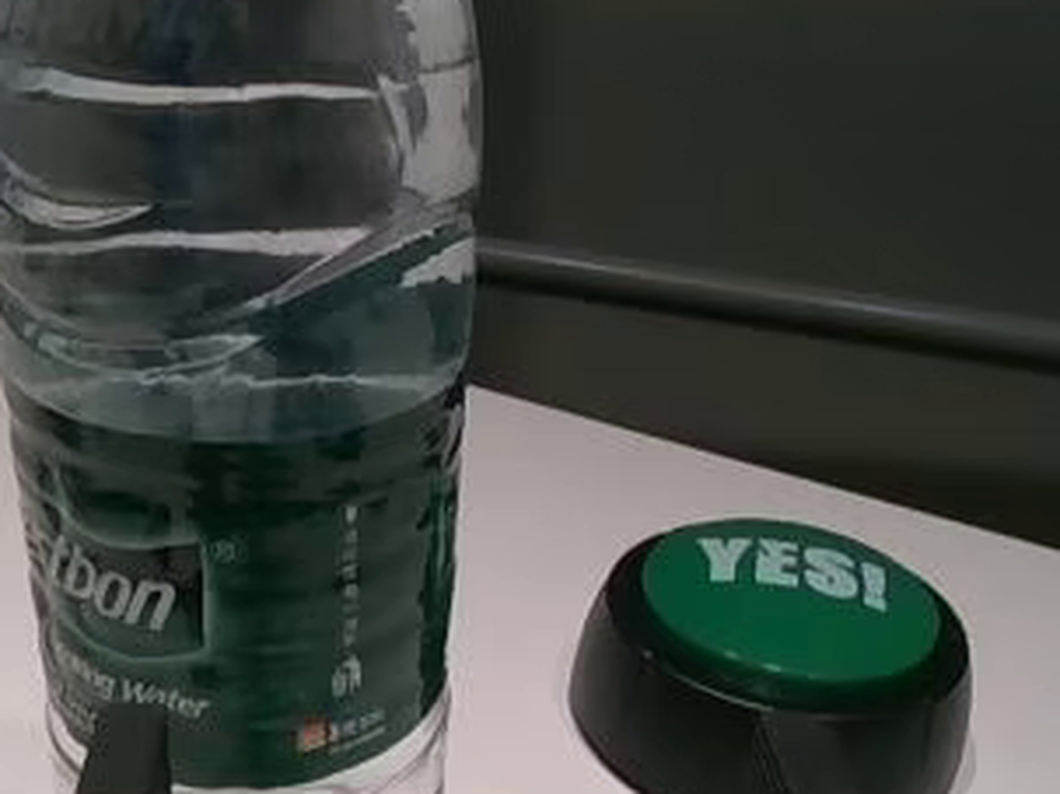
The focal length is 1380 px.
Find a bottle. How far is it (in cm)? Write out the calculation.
Location: (169, 431)
Edges: (5, 390), (460, 390)
Size in the image = 460 − 5 = 455 px
Physical size ≈ 5.5 cm
Distance = focal length × physical size ÷ size in the image = 1380 × 5.5 ÷ 455 = 16.7 cm
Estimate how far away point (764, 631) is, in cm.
28.5
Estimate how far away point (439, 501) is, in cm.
18.1
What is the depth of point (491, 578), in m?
0.367
